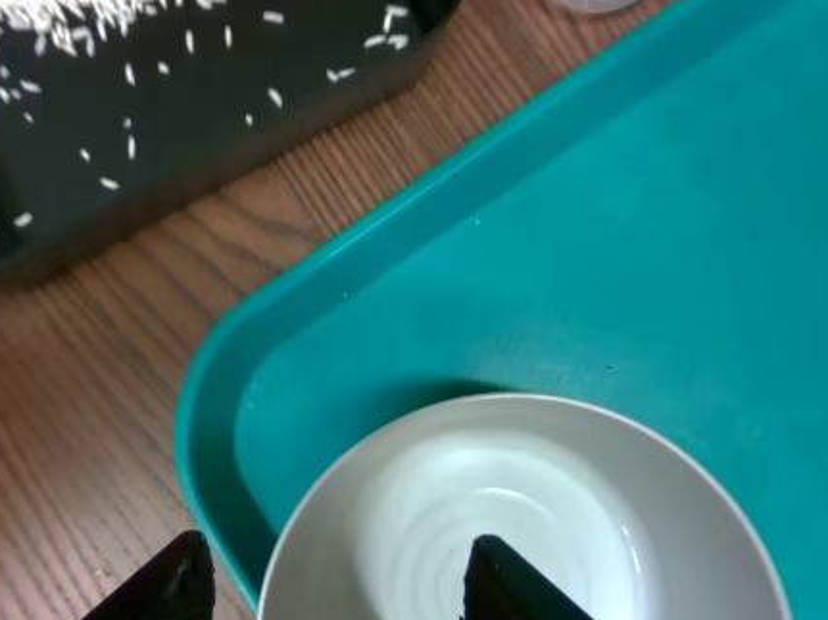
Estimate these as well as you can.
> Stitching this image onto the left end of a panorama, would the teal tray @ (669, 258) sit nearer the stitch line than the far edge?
Yes
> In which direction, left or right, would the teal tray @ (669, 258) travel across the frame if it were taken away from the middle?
Right
